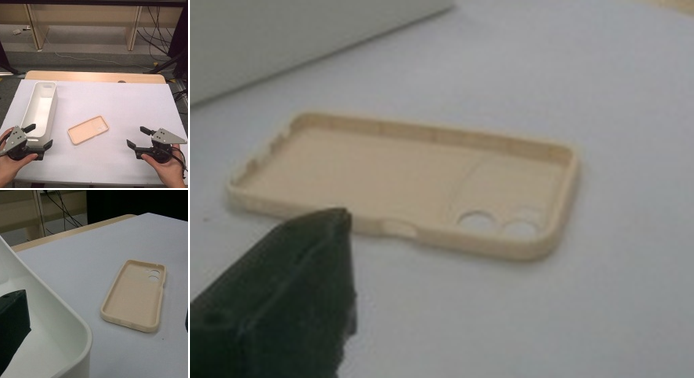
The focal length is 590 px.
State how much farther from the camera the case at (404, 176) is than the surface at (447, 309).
Around 0.073 m.

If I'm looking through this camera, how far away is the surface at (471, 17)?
Around 0.464 m.

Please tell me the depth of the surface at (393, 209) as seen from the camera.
Around 0.289 m.

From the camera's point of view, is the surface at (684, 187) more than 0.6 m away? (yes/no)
No.

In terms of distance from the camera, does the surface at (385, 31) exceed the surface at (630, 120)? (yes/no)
Yes.

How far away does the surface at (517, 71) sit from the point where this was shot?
Around 0.389 m.

